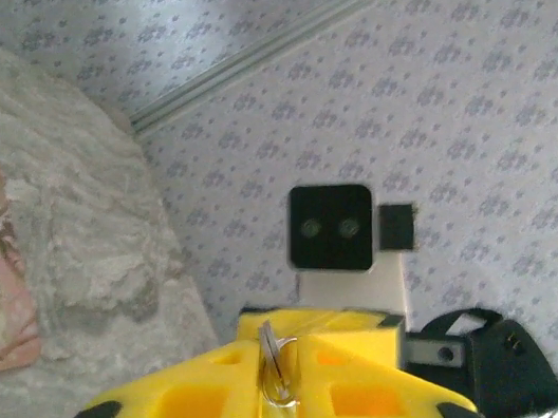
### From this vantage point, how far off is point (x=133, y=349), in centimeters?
Seen from the camera, point (x=133, y=349) lies at a depth of 53.2 cm.

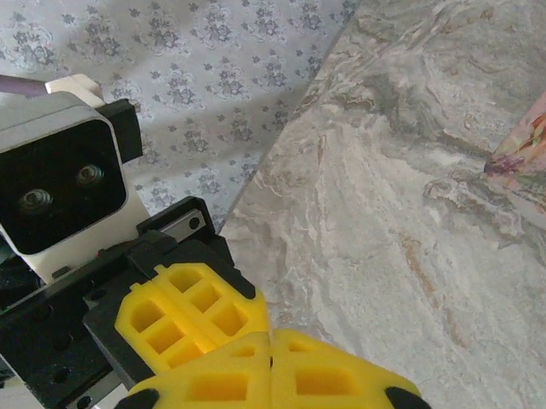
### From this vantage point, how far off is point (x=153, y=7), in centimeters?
Seen from the camera, point (x=153, y=7) lies at a depth of 52.7 cm.

